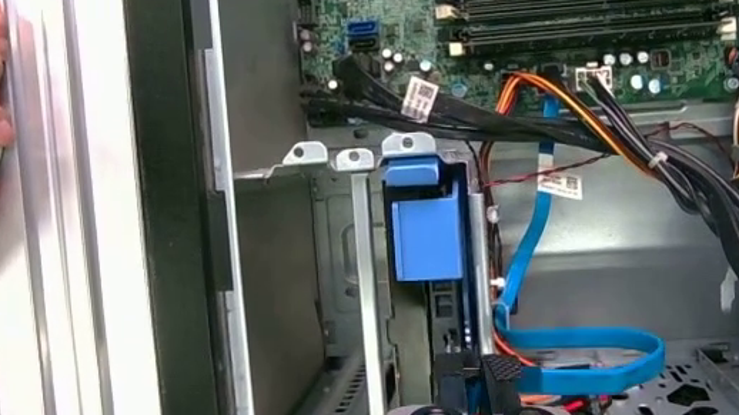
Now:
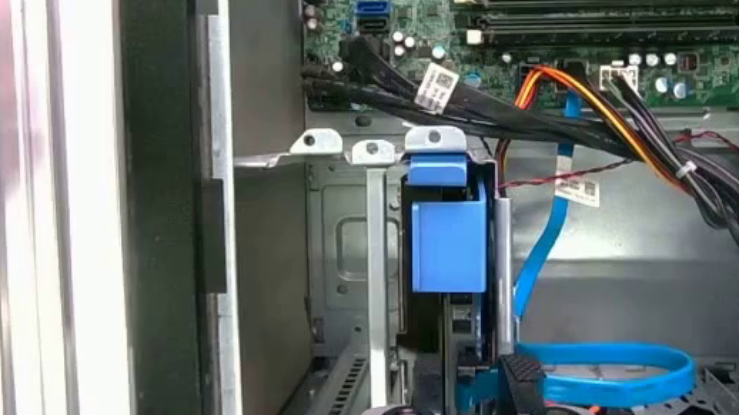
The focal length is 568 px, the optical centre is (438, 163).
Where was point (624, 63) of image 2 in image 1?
[598, 64]
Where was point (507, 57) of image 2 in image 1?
[489, 66]
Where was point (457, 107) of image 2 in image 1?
[439, 115]
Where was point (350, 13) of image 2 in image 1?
[342, 34]
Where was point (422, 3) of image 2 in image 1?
[408, 20]
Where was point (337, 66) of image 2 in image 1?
[332, 84]
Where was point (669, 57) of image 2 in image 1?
[642, 56]
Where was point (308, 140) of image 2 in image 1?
[298, 152]
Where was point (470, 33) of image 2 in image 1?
[452, 46]
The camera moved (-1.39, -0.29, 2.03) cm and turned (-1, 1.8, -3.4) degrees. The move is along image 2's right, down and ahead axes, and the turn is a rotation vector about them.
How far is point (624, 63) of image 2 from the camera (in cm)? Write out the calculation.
Match in image 1: (598, 64)
Lens distortion: small
Without the rotation = (598, 64) rotated by (1, -1.8, 3.4) degrees = (585, 64)
Disparity in x = 585 - 624 = -39 px
Pixels from centre = 585 - 438 = 147 px
Depth = (focal length · move right - pixels from centre · move ahead) / disparity = (568 · (-1.39) - 147 · 2.03) / (-39) = (-789.52 - 298.41) / (-39) = -1087.93 / (-39) = 27.9 cm
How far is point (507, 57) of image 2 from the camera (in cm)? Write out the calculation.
Match in image 1: (489, 66)
Lens distortion: small
Without the rotation = (489, 66) rotated by (1, -1.8, 3.4) degrees = (477, 59)
Disparity in x = 477 - 507 = -30 px
Pixels from centre = 477 - 438 = 39 px
Depth = (focal length · move right - pixels from centre · move ahead) / disparity = (568 · (-1.39) - 39 · 2.03) / (-30) = (-789.52 - 79.17) / (-30) = -868.69 / (-30) = 29.0 cm
